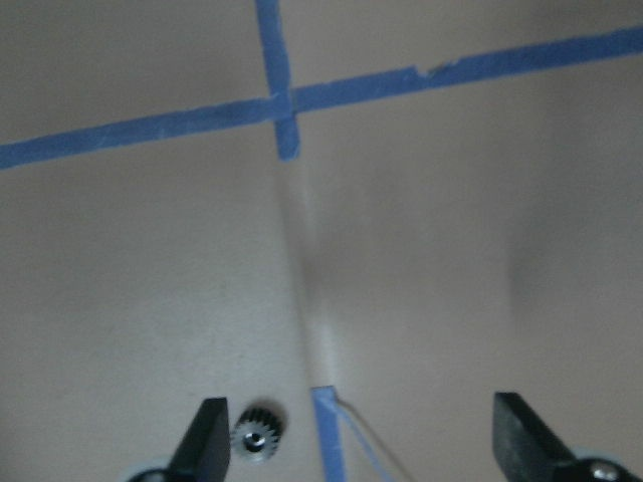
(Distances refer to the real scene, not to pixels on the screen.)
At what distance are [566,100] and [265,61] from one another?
4.82 inches

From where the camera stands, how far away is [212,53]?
193 mm

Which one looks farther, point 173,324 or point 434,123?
point 173,324

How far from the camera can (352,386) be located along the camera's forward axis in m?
0.214

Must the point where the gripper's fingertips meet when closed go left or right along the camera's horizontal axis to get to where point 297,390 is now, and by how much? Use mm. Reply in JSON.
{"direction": "left", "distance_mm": 24}

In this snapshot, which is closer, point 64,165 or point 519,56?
point 519,56

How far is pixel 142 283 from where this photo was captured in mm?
212

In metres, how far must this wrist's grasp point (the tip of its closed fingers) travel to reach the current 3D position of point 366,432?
0.066

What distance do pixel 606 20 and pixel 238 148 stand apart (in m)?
0.155

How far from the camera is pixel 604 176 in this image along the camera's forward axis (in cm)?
19.1

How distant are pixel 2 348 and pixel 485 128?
243 millimetres

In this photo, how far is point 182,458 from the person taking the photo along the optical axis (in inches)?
4.44

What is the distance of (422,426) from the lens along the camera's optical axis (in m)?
0.215

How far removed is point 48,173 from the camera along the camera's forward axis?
206 millimetres

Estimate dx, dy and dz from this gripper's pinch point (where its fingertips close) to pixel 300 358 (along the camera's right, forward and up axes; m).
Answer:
(-0.022, 0.053, 0.004)

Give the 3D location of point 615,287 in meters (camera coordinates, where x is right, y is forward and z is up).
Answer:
(0.125, 0.199, -0.020)

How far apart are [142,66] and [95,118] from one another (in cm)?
3.0

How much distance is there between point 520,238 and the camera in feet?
0.649

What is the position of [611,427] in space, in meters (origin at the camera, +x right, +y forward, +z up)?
(0.130, 0.210, -0.084)

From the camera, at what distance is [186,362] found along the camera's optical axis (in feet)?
0.714

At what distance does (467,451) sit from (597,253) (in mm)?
106

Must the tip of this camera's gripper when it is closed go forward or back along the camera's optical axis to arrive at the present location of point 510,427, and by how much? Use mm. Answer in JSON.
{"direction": "back", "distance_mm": 27}

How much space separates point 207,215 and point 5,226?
0.095 m

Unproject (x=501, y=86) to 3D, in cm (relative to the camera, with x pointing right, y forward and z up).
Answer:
(7.2, 18.8, 6.2)

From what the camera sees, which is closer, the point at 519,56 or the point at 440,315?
the point at 519,56
